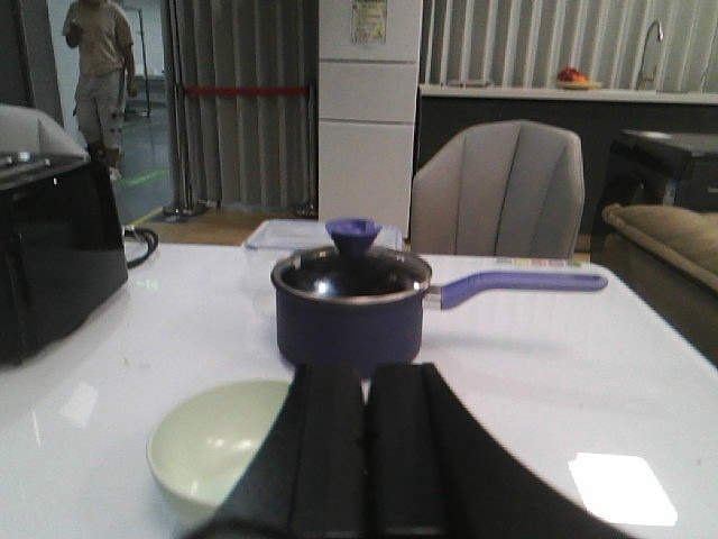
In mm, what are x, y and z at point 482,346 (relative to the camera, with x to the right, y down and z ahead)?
(148, 104, 641)

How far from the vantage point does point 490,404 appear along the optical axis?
1.735 feet

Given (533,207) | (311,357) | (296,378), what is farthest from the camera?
(533,207)

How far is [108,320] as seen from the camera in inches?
26.94

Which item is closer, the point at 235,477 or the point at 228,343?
the point at 235,477

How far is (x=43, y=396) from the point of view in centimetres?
52.5

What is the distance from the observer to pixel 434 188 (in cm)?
167.3

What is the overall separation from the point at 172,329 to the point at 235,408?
0.246 meters

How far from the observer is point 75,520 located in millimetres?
383

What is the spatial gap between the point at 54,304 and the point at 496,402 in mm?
478

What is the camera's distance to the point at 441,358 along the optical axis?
0.614 metres

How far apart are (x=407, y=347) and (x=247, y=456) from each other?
8.09 inches

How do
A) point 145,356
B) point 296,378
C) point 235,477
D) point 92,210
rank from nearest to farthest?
point 296,378 < point 235,477 < point 145,356 < point 92,210

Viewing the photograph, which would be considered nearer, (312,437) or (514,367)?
(312,437)

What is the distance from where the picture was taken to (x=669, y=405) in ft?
1.759

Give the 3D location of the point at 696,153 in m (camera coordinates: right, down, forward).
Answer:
(1.114, -0.337, 1.823)

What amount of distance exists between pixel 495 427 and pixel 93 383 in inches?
15.23

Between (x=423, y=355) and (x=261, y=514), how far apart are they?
56.1cm

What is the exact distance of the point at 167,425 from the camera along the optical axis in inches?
16.08

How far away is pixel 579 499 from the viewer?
0.415m

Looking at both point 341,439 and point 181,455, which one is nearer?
point 341,439

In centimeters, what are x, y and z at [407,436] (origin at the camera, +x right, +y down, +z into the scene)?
(0.9, 2.9, 9.0)
